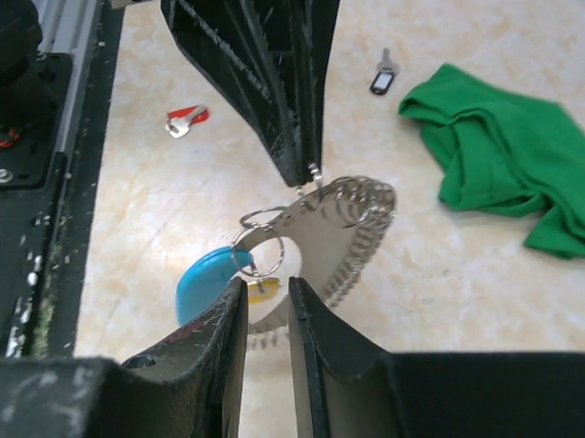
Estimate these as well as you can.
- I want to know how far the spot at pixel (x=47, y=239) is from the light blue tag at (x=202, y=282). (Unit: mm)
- roughly 272 millimeters
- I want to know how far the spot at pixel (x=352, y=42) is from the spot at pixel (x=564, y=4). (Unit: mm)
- roughly 368 millimeters
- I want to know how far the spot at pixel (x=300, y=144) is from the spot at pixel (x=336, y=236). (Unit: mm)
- roughly 52 millimeters
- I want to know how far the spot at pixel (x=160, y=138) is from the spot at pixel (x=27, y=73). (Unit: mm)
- roughly 139 millimeters
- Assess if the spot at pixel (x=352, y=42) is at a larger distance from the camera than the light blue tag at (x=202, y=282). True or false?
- true
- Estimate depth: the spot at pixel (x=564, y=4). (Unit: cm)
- roughly 64.5 centimeters
